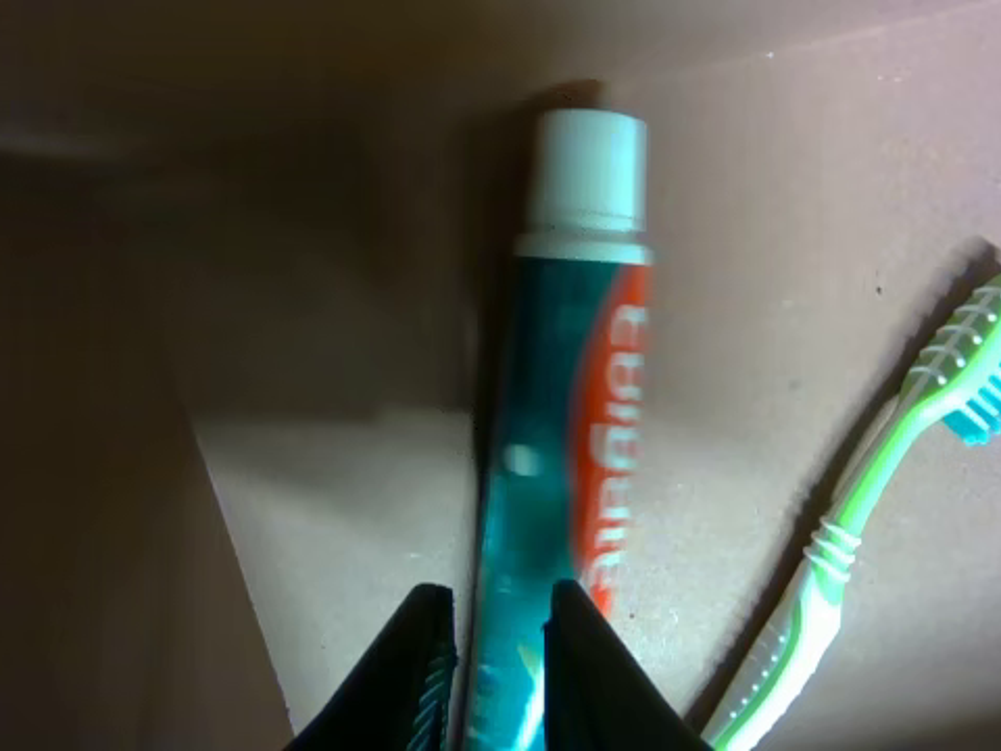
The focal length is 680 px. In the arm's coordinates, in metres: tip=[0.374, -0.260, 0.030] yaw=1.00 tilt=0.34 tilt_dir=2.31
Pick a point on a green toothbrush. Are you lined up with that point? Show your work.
Green toothbrush: pixel (989, 353)
Going straight down, the gripper lands at: (462, 526)
Error right in the image ≈ 0.096 m
Error up in the image ≈ 0.036 m
Image right, in the arm's axes = (cos(yaw), sin(yaw)) = (cos(1.00), sin(1.00)) = (0.540, 0.841)
Image up, in the arm's axes = (-sin(yaw), cos(yaw)) = (-0.841, 0.540)
Move = error right · image right + error up · image up = 0.096 · (0.540, 0.841) + 0.036 · (-0.841, 0.540) = (0.022, 0.100) m
Goal = tip + move = (0.374, -0.260) + (0.022, 0.100) = (0.396, -0.160) m
Distance to move = √(0.022² + 0.100²) = 0.102 m
Lined up (within 0.02 m)? 0.102 ≥ 0.02, so no
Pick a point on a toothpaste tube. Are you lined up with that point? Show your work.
Toothpaste tube: pixel (568, 407)
Going straight down, the gripper lands at: (462, 526)
Error right in the image ≈ 0.015 m
Error up in the image ≈ 0.027 m
Image right, in the arm's axes = (cos(yaw), sin(yaw)) = (cos(1.00), sin(1.00)) = (0.540, 0.841)
Image up, in the arm's axes = (-sin(yaw), cos(yaw)) = (-0.841, 0.540)
Move = error right · image right + error up · image up = 0.015 · (0.540, 0.841) + 0.027 · (-0.841, 0.540) = (-0.015, 0.027) m
Goal = tip + move = (0.374, -0.260) + (-0.015, 0.027) = (0.359, -0.233) m
Distance to move = √((-0.015)² + 0.027²) = 0.031 m
Lined up (within 0.02 m)? 0.031 ≥ 0.02, so no
